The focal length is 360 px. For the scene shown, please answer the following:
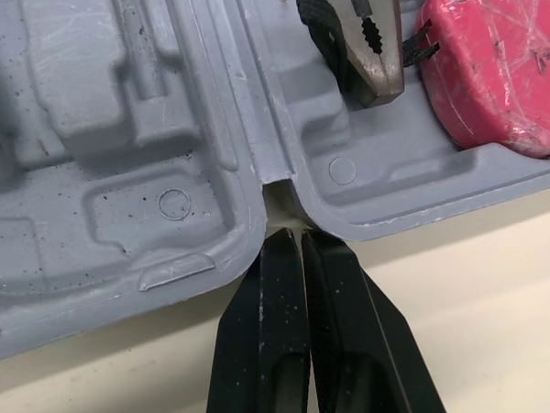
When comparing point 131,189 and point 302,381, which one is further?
point 131,189

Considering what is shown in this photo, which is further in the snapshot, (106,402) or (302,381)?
(106,402)

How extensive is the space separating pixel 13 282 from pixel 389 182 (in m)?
0.098

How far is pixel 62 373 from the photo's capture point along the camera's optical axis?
8.5 centimetres

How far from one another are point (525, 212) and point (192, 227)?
103mm

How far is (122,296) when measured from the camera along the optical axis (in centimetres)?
7.1

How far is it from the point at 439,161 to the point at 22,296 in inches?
4.42

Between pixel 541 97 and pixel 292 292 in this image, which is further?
pixel 541 97

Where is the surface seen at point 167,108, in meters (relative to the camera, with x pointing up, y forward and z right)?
(0.023, 0.085, -0.026)

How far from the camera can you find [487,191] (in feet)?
0.311

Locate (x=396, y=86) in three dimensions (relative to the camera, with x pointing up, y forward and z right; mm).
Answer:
(32, 96, 32)

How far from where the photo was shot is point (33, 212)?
81 millimetres

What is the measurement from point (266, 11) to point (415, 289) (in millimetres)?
86

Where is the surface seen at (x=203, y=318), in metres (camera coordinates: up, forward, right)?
(-0.030, 0.094, -0.019)

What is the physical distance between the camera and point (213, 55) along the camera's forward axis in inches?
3.28

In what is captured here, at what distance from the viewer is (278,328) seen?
6.3 centimetres

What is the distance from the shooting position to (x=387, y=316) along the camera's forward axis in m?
0.067

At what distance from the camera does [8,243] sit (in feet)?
0.261

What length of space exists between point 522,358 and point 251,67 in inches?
4.43

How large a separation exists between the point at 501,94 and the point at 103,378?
12.7 centimetres

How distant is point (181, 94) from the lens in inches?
3.38
